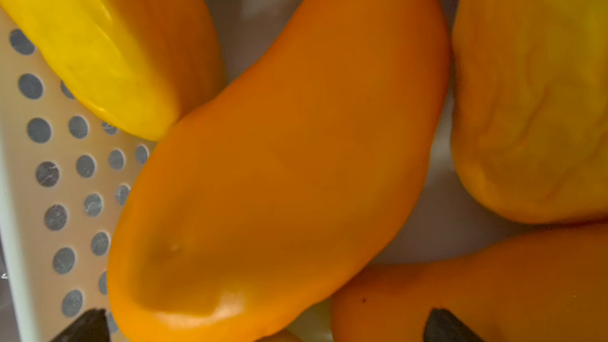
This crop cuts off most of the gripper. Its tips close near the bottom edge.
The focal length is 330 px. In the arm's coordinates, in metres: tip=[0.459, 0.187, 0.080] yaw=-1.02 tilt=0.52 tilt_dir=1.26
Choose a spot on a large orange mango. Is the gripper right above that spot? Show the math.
Large orange mango: pixel (278, 186)
Spot straight below the gripper: (268, 325)
Error right in the image ≈ 0.002 m
Error up in the image ≈ 0.038 m
Image right, in the arm's axes = (cos(yaw), sin(yaw)) = (cos(-1.02), sin(-1.02)) = (0.523, -0.852)
Image up, in the arm's axes = (-sin(yaw), cos(yaw)) = (0.852, 0.523)
Move = error right × image right + error up × image up = 0.002 × (0.523, -0.852) + 0.038 × (0.852, 0.523) = (0.033, 0.018) m
New position = tip + move = (0.459, 0.187) + (0.033, 0.018) = (0.492, 0.205) m
Distance to move = √(0.033² + 0.018²) = 0.038 m
Lined up (within 0.02 m)? 0.038 ≥ 0.02, so no
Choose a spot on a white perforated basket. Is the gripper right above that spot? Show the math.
White perforated basket: pixel (64, 165)
Spot straight below the gripper: (268, 325)
Error right in the image ≈ -0.079 m
Error up in the image ≈ 0.040 m
Image right, in the arm's axes = (cos(yaw), sin(yaw)) = (cos(-1.02), sin(-1.02)) = (0.523, -0.852)
Image up, in the arm's axes = (-sin(yaw), cos(yaw)) = (0.852, 0.523)
Move = error right × image right + error up × image up = -0.079 × (0.523, -0.852) + 0.040 × (0.852, 0.523) = (-0.007, 0.088) m
New position = tip + move = (0.459, 0.187) + (-0.007, 0.088) = (0.452, 0.275) m
Distance to move = √((-0.007)² + 0.088²) = 0.088 m
Lined up (within 0.02 m)? 0.088 ≥ 0.02, so no
